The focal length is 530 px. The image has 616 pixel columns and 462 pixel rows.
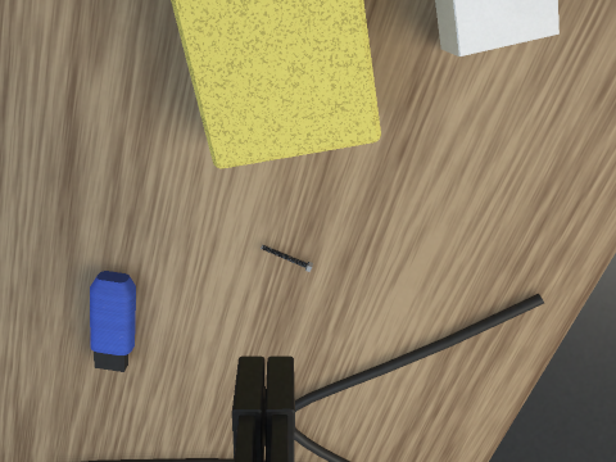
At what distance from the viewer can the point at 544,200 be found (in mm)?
244

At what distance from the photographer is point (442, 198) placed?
0.24m

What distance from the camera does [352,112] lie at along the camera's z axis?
0.19 meters

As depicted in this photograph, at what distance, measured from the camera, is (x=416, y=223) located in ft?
0.82

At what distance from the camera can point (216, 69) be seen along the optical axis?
188mm

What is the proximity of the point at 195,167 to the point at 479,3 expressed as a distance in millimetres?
134

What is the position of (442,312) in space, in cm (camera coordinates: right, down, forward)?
(6.7, 4.1, 26.9)

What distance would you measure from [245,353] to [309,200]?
9.3 cm

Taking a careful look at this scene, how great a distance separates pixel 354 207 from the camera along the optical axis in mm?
248

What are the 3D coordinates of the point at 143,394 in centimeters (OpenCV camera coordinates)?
(-9.2, 9.2, 29.7)

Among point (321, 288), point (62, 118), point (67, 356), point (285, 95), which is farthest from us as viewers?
point (67, 356)

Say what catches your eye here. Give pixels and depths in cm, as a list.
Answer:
- sponge [279,76]: 18.9 cm
- plug [112,320]: 26.2 cm
- bolt [285,257]: 25.6 cm

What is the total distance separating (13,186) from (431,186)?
19.6cm

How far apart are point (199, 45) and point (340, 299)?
0.14m

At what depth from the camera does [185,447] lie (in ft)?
1.02

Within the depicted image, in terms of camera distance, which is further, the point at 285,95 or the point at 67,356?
the point at 67,356

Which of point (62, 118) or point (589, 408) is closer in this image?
point (62, 118)

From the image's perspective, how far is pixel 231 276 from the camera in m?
0.27
